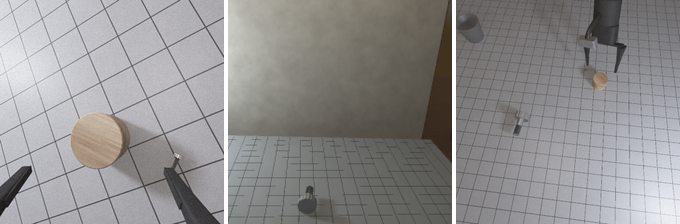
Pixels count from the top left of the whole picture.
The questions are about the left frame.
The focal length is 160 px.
> Estimate the camera's range to the cylinder seen at (x=99, y=140).
0.14 metres.
> Estimate the camera's range to the bolt seen at (x=177, y=159).
0.16 metres.
> Estimate the camera's range to point (x=202, y=12).
0.17 metres.
> Estimate the camera's range to point (x=8, y=38).
0.24 metres.
> Estimate the camera's range to point (x=166, y=111).
0.17 metres.
> Estimate the camera's range to point (x=206, y=51).
0.16 metres.
> Find the depth of point (x=43, y=48).
0.22 metres.
> How far into the scene is point (x=77, y=170), counting from the camera?
0.19 metres.
